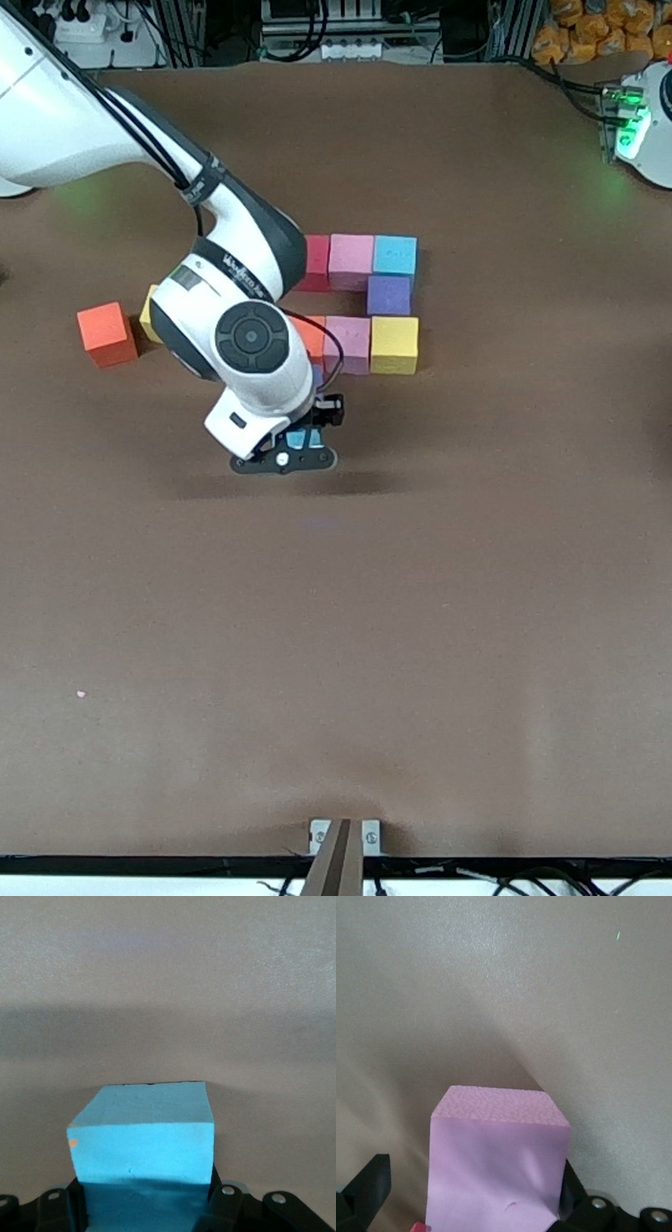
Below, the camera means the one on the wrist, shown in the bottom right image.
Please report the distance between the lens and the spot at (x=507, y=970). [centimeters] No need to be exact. 16 centimeters.
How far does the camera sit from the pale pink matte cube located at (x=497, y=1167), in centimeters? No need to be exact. 12 centimeters.
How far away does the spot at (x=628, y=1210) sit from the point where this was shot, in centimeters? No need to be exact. 19 centimeters.
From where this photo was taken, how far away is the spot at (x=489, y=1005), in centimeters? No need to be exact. 17 centimeters.
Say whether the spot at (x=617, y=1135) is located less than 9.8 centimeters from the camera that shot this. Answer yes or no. No.
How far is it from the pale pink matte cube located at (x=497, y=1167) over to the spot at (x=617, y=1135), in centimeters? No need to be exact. 10 centimeters.
